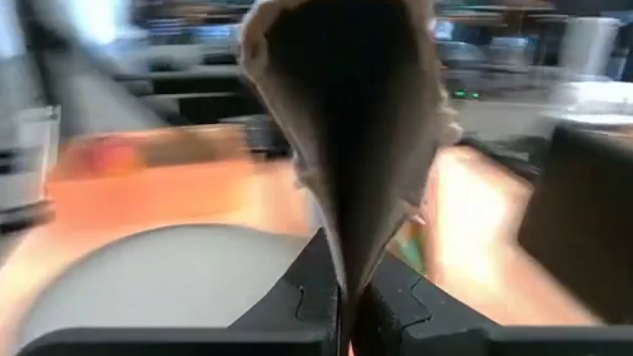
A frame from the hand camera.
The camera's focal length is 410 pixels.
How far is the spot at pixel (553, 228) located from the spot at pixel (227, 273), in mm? 346 mm
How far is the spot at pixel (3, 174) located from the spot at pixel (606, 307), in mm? 801 mm
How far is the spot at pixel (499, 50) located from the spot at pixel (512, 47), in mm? 123 mm
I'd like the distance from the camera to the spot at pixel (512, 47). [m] 4.313 m
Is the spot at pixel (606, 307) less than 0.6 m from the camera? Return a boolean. true
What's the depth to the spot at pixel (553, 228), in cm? 44.0 cm
